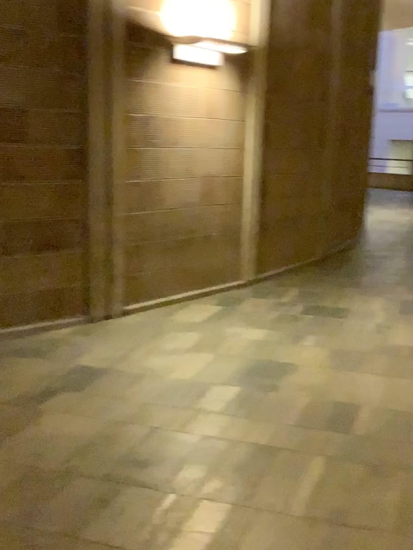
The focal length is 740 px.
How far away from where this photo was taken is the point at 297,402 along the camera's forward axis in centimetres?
413

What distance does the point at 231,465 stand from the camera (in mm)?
3305

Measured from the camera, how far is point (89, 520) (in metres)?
2.79

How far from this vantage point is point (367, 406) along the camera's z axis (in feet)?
13.5

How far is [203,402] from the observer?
410 centimetres

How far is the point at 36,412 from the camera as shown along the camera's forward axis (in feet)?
12.7

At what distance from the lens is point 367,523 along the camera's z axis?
2809mm

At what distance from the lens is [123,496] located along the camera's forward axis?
118 inches
